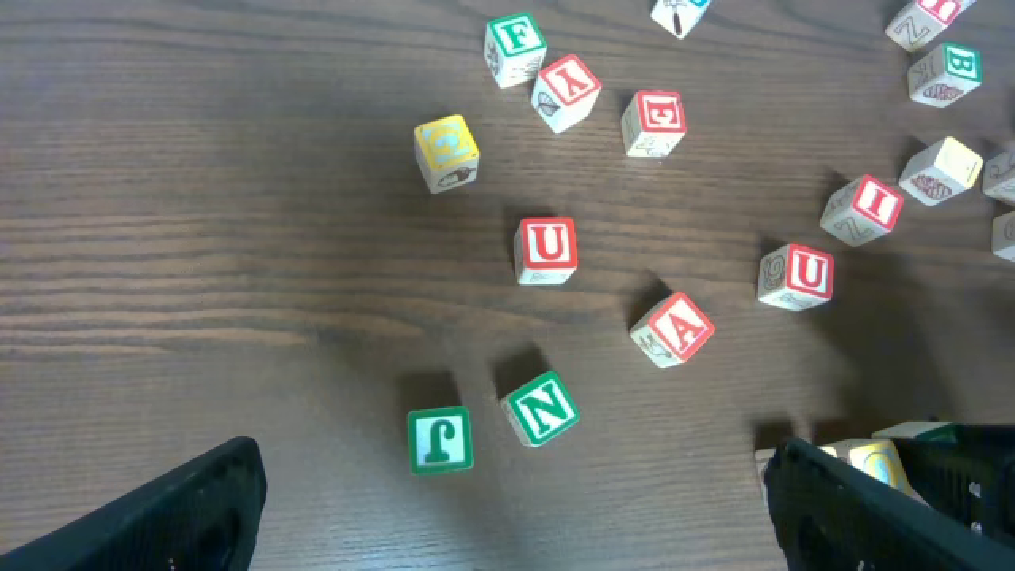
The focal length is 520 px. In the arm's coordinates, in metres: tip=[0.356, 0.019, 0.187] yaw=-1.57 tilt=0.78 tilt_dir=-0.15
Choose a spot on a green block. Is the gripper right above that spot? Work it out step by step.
Green block: at (438, 425)
Spot straight below the gripper: (458, 459)
Gap right in the picture ≈ -0.010 m
Gap up in the picture ≈ 0.016 m
Picture right, in the arm's axes = (cos(yaw), sin(yaw)) = (cos(-1.57), sin(-1.57)) = (0.001, -1.000)
Picture up, in the arm's axes = (-sin(yaw), cos(yaw)) = (1.000, 0.001)
Move = gap right × picture right + gap up × picture up = -0.010 × (0.001, -1.000) + 0.016 × (1.000, 0.001) = (0.016, 0.010) m
Goal = tip + move = (0.356, 0.019) + (0.016, 0.010) = (0.372, 0.029) m
Distance to move = √(0.016² + 0.010²) = 0.019 m
Lined up (within 0.02 m)? 0.019 < 0.02, so yes
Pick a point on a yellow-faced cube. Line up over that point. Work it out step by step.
Yellow-faced cube: at (446, 143)
Spot straight below the gripper: (458, 459)
Gap right in the picture ≈ -0.014 m
Gap up in the picture ≈ 0.173 m
Picture right, in the arm's axes = (cos(yaw), sin(yaw)) = (cos(-1.57), sin(-1.57)) = (0.001, -1.000)
Picture up, in the arm's axes = (-sin(yaw), cos(yaw)) = (1.000, 0.001)
Move = gap right × picture right + gap up × picture up = -0.014 × (0.001, -1.000) + 0.173 × (1.000, 0.001) = (0.173, 0.014) m
Goal = tip + move = (0.356, 0.019) + (0.173, 0.014) = (0.529, 0.033) m
Distance to move = √(0.173² + 0.014²) = 0.174 m
Lined up before moving (within 0.02 m)? 0.174 ≥ 0.02, so no
